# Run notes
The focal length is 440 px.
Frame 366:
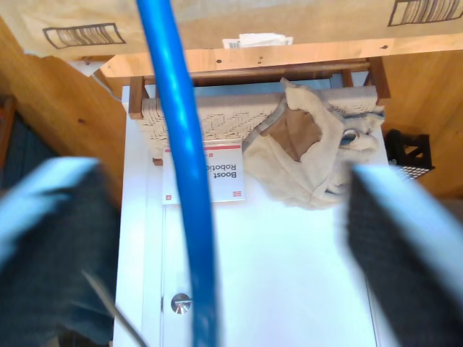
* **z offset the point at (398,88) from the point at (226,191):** 0.52 meters
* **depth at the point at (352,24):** 0.45 meters
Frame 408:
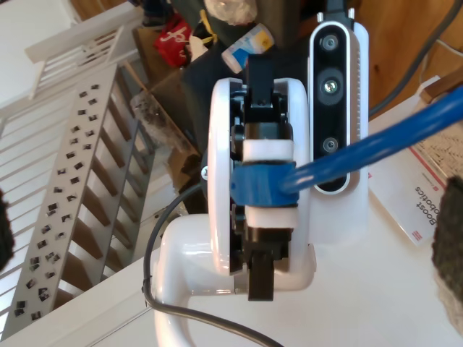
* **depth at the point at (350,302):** 1.50 meters
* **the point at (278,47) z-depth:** 2.14 meters
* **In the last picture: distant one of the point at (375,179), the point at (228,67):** the point at (228,67)
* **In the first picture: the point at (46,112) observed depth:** 2.26 meters
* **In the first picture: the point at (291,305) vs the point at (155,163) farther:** the point at (155,163)
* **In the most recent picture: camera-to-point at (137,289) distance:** 1.60 meters
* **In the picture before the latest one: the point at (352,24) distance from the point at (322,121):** 1.04 meters
